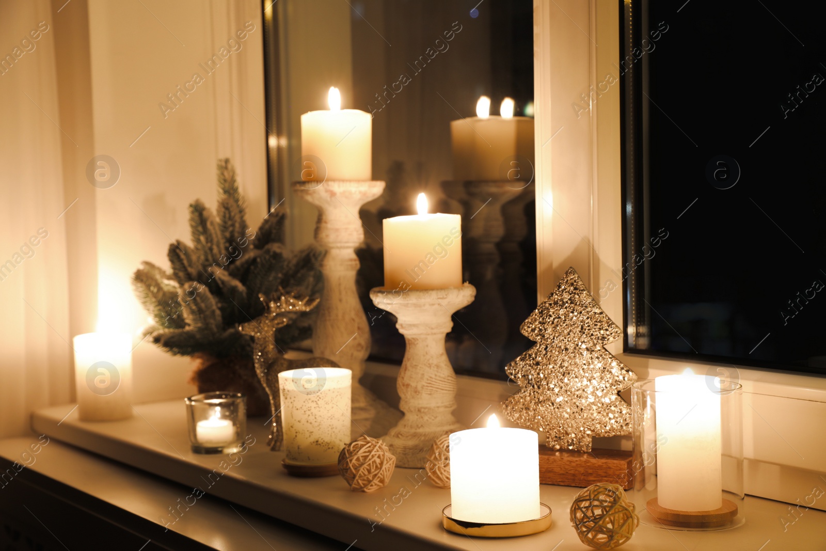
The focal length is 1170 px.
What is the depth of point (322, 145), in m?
1.18
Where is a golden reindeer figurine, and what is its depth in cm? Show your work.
Position in the image: (274, 355)
Edge pixels: (274, 450), (279, 293)
Apparent size = √((279 − 274)² + (450 − 293)²) = 157 px
True size ≈ 16.0 cm
Distance from the camera = focal length × true size / apparent size = 1170 × 16.0 / 157 = 119.2 cm
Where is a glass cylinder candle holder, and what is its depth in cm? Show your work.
Position in the image: (687, 452)
Edge pixels: (684, 373), (692, 530)
Apparent size = √((692 − 684)² + (530 − 373)²) = 157 px
True size ≈ 12.5 cm
Distance from the camera = focal length × true size / apparent size = 1170 × 12.5 / 157 = 93.2 cm
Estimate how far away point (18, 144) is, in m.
1.40
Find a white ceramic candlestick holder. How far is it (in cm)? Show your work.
Position in the image: (343, 293)
Edge pixels: (330, 181), (360, 434)
Apparent size = √((360 − 330)² + (434 − 181)²) = 255 px
True size ≈ 26.7 cm
Distance from the camera = focal length × true size / apparent size = 1170 × 26.7 / 255 = 122.5 cm
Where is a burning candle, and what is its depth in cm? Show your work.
Position in the image: (689, 443)
Edge pixels: (685, 370), (692, 510)
Apparent size = √((692 − 685)² + (510 − 370)²) = 140 px
True size ≈ 11.1 cm
Distance from the camera = focal length × true size / apparent size = 1170 × 11.1 / 140 = 92.8 cm
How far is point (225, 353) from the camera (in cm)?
131.9
